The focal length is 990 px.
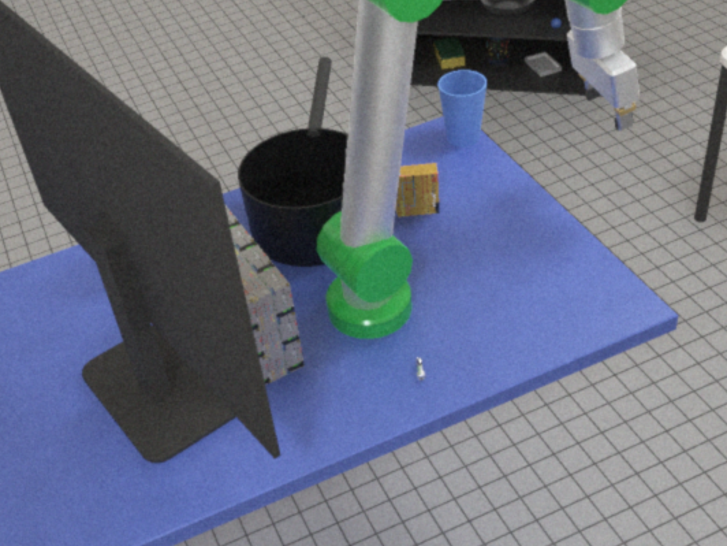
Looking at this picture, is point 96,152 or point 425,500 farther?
point 425,500

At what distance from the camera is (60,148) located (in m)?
1.156

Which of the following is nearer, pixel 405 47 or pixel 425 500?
pixel 405 47

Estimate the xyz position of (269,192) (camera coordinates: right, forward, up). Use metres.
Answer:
(-0.151, 1.585, 0.130)

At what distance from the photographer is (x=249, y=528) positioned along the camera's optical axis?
1898mm

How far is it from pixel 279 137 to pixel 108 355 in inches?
17.10

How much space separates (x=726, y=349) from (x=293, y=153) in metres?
1.103

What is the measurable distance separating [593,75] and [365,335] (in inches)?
19.10

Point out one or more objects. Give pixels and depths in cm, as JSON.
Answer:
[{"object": "monitor", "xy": [134, 244], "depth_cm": 109.0}, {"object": "cup", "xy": [462, 108], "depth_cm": 160.4}, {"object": "pot", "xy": [295, 182], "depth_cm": 160.4}, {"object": "box", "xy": [417, 190], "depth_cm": 151.2}]

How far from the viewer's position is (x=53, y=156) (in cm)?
120.5

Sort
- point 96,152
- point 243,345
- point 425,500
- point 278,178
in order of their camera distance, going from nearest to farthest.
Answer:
point 243,345 < point 96,152 < point 278,178 < point 425,500

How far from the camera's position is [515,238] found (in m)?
1.486

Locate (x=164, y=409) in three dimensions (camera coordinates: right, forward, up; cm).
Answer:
(-26.0, 128.1, -17.9)

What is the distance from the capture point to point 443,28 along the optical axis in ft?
9.407

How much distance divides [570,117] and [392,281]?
1649 mm

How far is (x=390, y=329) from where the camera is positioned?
1.352 metres

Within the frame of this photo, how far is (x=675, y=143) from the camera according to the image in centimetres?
267.7

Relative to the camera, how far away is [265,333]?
4.118 ft
